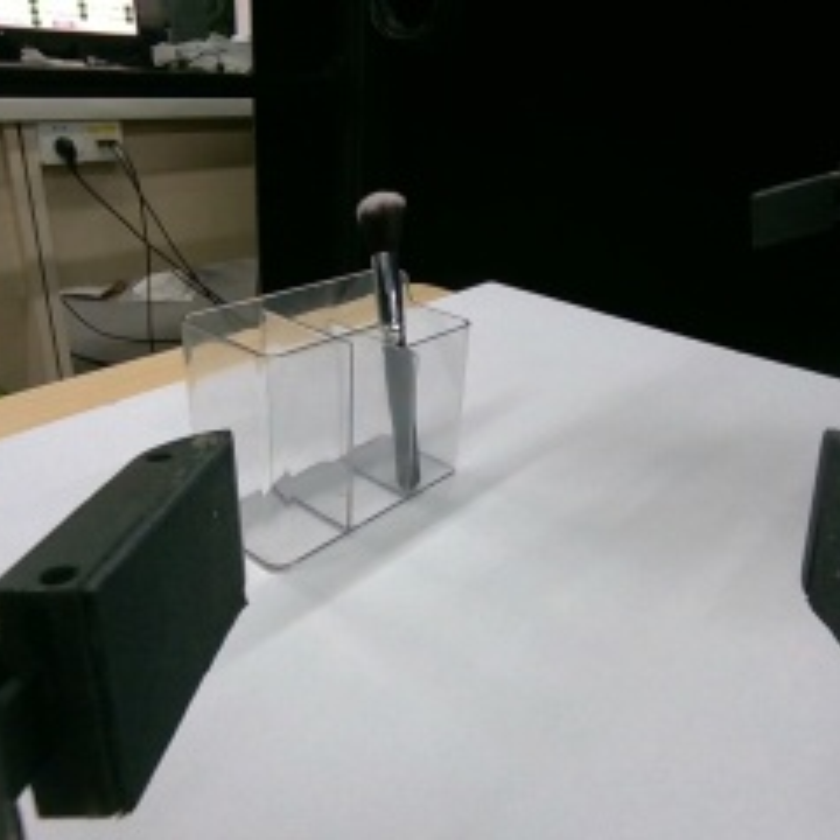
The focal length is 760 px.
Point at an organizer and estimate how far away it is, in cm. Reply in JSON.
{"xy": [292, 358], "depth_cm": 28.8}
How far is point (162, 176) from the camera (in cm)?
167.1
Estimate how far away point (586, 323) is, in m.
0.668
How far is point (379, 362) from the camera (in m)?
0.329
